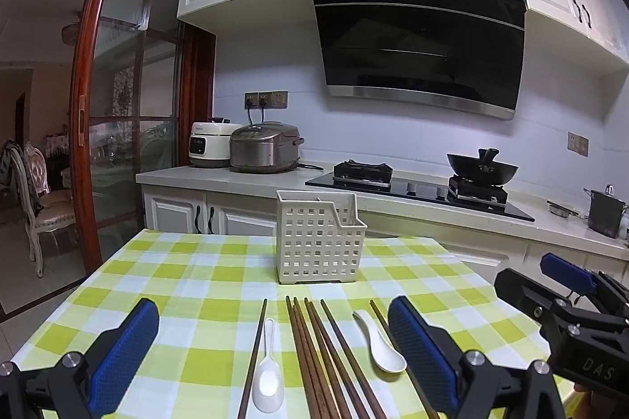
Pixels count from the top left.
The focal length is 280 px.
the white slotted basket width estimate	0.151 metres
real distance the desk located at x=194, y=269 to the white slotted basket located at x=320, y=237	0.245 metres
